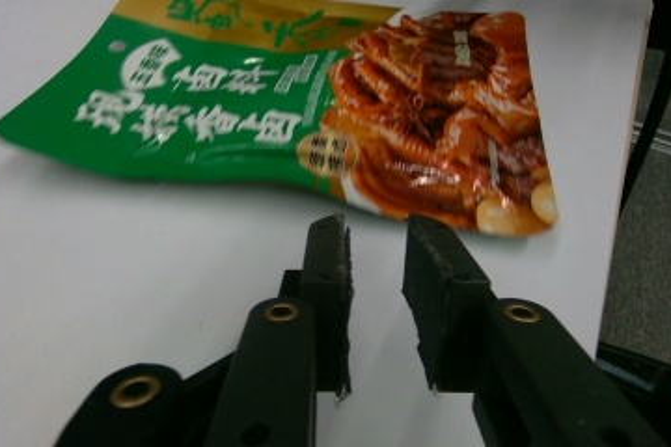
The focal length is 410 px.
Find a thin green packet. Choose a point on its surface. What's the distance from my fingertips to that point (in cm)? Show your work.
Where the fingertips would meet: pixel (375, 250), depth ≈ 11.4 cm
Thin green packet: pixel (334, 97), depth ≈ 19.3 cm
Forward = object depth − fingertip depth = 19.3 − 11.4 = 7.9 cm
Right of the fingertips ≈ -1.3 cm
Down from the fingertips ≈ -6.8 cm
Straight-line distance = √(forward² + right² + down²) = √(7.9² + (-1.3)² + (-6.8)²) = 10.5 cm
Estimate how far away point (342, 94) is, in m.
0.195
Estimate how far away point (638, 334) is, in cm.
80.9
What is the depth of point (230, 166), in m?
0.171
